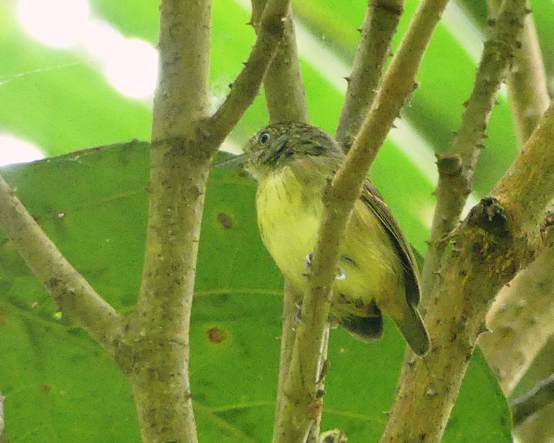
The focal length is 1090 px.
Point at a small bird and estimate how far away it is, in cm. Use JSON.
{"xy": [362, 245], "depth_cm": 37.6}
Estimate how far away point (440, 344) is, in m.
0.31
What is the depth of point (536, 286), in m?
0.42
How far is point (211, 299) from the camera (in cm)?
39.7
